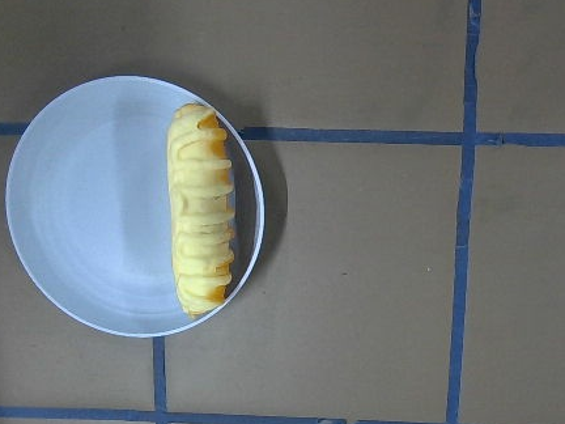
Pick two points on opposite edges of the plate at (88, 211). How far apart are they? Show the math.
True size ≈ 20.0 cm
Edge pixels: (134, 76), (134, 335)
Apparent size = 335 - 76 = 259 px
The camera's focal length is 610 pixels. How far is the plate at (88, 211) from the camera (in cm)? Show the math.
Depth = focal length * true size / apparent size = 610 * 20.0 / 259 = 47.1 cm
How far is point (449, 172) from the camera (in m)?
0.474
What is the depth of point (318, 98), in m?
0.470
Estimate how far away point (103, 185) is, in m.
0.486
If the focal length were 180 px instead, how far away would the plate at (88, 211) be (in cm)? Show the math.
Depth = focal length * true size / apparent size = 180 * 20.0 / 259 = 13.9 cm
